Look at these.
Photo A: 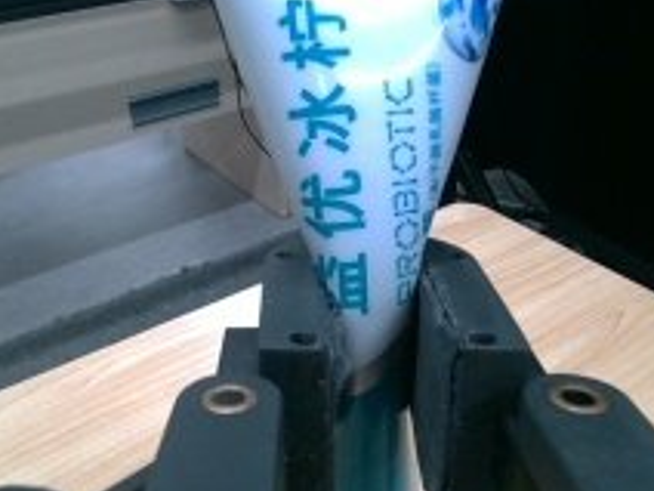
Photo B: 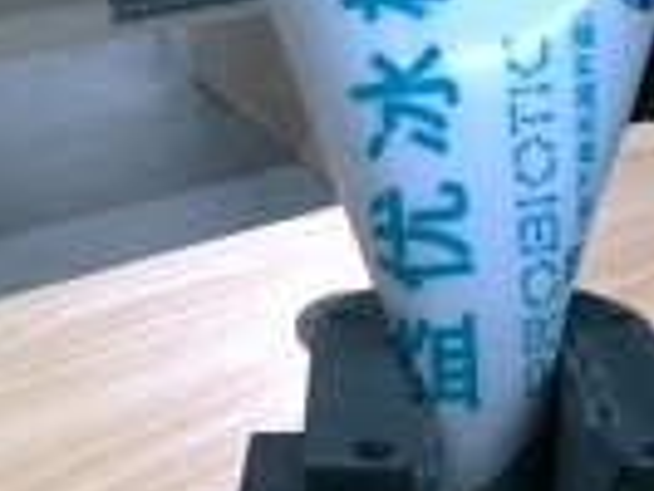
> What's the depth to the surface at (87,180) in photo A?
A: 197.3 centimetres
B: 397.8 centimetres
A
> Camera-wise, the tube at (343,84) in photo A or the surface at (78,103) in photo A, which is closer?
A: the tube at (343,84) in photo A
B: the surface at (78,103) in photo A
A
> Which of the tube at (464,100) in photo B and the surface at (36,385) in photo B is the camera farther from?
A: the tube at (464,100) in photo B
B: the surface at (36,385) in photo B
B
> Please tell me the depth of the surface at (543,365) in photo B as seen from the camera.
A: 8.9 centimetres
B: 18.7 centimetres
A
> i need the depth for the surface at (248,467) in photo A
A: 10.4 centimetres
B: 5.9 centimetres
B
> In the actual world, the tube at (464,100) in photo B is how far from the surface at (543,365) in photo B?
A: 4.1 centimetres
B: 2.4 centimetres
B
